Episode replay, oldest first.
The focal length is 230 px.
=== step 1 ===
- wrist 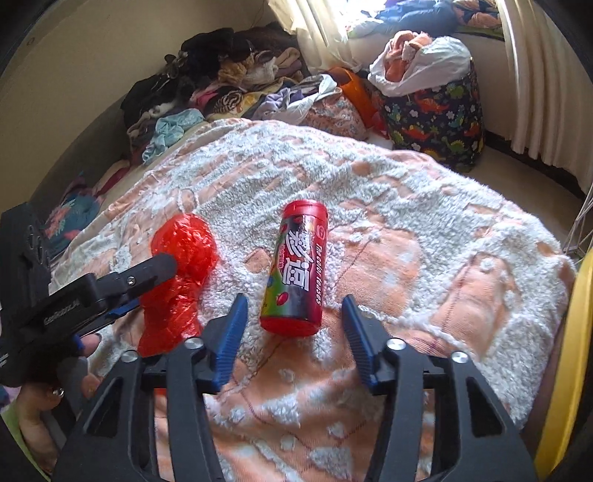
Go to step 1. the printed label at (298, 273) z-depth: 0.126 m
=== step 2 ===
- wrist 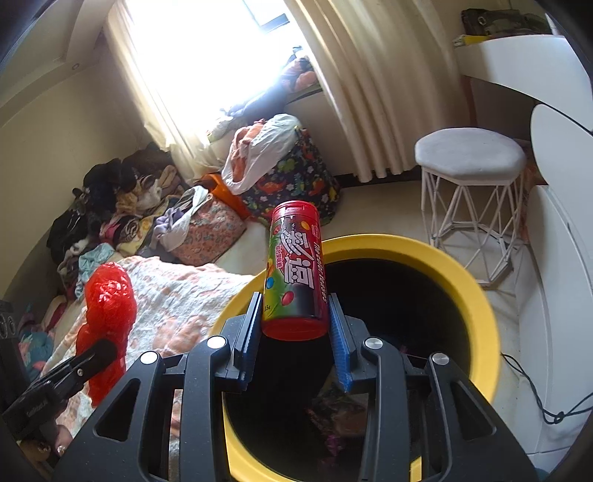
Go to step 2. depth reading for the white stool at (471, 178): 0.385 m
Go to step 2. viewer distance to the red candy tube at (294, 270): 0.118 m
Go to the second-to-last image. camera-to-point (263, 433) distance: 0.089 m
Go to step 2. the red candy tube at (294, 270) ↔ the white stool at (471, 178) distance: 0.508 m
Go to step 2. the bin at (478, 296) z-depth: 0.134 m
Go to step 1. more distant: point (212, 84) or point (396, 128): point (212, 84)
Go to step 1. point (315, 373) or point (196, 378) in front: point (196, 378)
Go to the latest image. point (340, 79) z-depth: 0.841 m
